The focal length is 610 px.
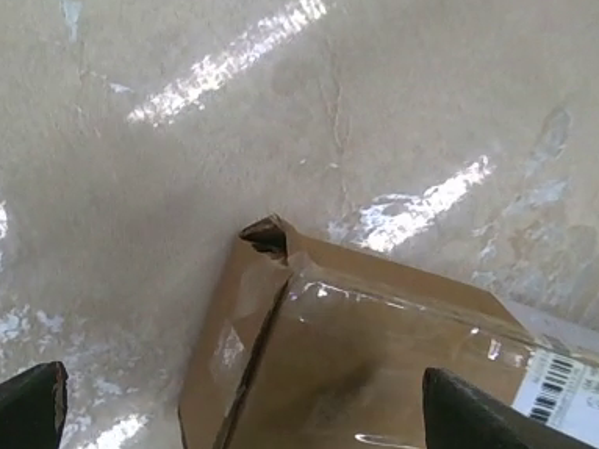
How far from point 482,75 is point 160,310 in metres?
0.151

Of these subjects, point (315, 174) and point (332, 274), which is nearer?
point (332, 274)

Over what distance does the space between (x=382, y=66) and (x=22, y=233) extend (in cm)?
14.1

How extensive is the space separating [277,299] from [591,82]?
0.178m

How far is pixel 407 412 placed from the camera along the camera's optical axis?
0.552ft

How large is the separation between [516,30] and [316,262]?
141 millimetres

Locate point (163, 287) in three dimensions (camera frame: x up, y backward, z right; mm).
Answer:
(-23, -217, -49)

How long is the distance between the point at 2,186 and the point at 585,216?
0.753 feet

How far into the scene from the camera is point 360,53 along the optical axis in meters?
0.228

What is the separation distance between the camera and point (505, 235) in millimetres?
254

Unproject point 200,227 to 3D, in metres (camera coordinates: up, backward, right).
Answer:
(-0.001, -0.218, -0.035)

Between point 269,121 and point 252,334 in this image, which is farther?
point 269,121

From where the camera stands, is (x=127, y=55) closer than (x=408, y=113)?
Yes

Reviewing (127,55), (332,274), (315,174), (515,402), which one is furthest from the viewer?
(315,174)

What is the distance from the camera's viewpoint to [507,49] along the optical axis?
244mm

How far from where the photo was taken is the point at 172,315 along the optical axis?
0.219 meters

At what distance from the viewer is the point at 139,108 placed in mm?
208

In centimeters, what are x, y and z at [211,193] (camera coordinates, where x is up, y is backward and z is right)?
(1.1, -21.8, -3.1)

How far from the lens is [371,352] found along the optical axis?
16.3 cm

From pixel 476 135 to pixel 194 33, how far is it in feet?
0.373

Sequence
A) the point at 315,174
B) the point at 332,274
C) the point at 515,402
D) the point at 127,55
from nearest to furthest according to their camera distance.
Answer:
the point at 332,274 → the point at 515,402 → the point at 127,55 → the point at 315,174

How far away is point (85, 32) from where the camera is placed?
201mm

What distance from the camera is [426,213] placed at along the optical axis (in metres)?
0.243
